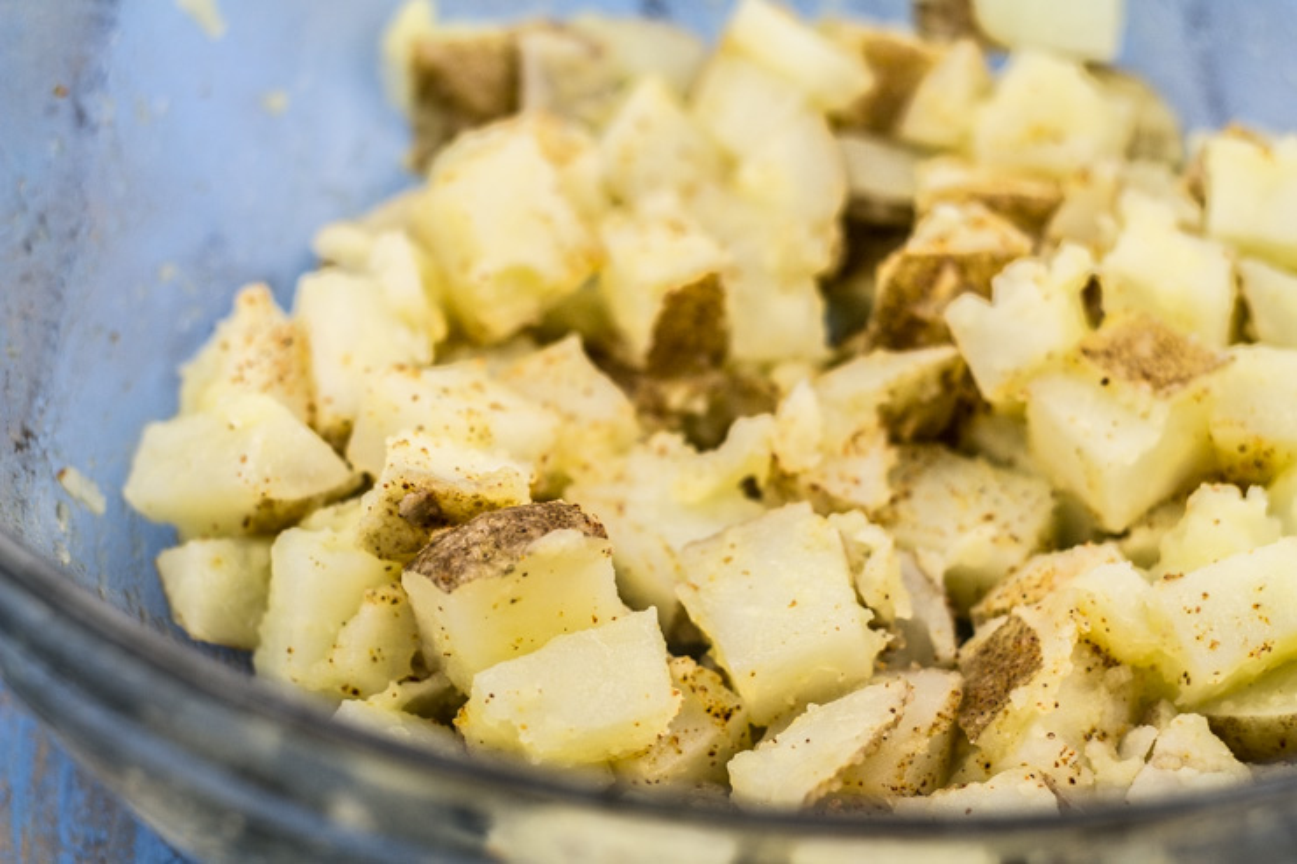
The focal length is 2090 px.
the diced potato @ <232, 468> z distance from camera: 210 millimeters.
the diced potato @ <232, 468> aperture needed: 14 millimeters.
max dimension of the diced potato @ <232, 468>: 22 millimeters.
